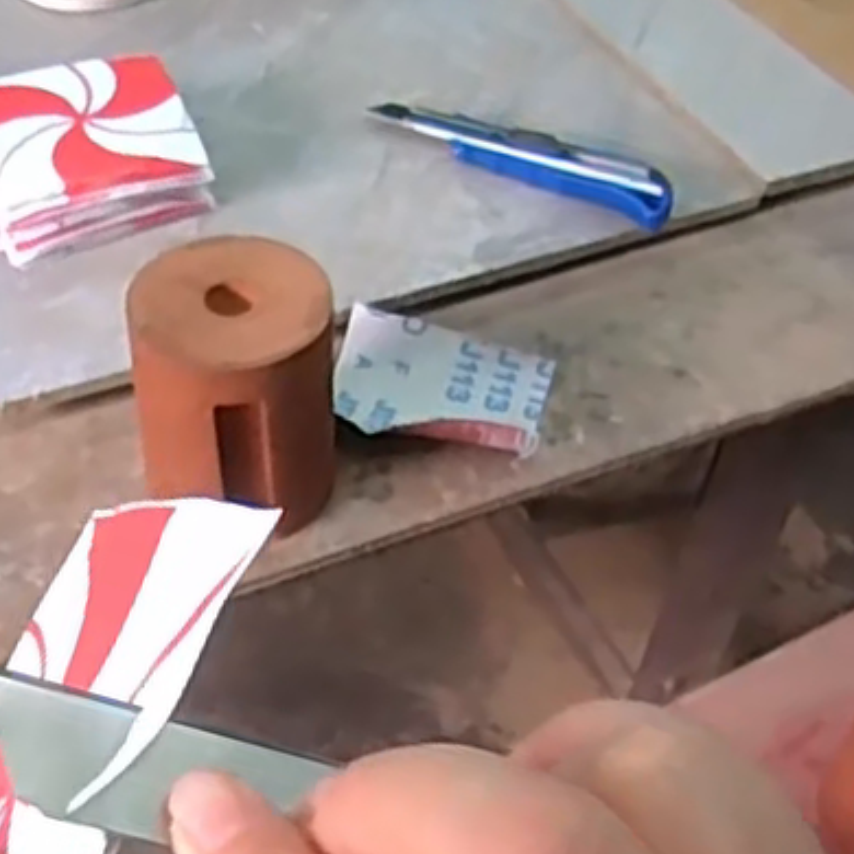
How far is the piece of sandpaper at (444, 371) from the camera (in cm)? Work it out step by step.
Edge pixels: (335, 362), (543, 415)
Physical size ≈ 9.4 cm
Size in pixels = √((543 − 335)² + (415 − 362)²) = 215 px
Focal length ≈ 1330 px
Distance from the camera = focal length × physical size / size in pixels = 1330 × 9.4 / 215 = 58.1 cm
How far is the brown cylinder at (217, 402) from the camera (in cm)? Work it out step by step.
Edge pixels: (280, 241), (280, 534)
Physical size ≈ 11.6 cm
Size in pixels = 534 − 241 = 293 px
Distance from the camera = focal length × physical size / size in pixels = 1330 × 11.6 / 293 = 52.7 cm
